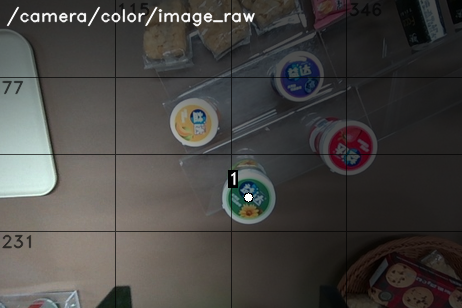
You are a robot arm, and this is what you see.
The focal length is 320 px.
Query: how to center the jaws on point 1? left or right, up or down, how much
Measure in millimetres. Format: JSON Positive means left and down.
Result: {"left_mm": -9, "down_mm": -12}
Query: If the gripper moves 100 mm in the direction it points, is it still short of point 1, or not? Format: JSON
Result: {"result": true}
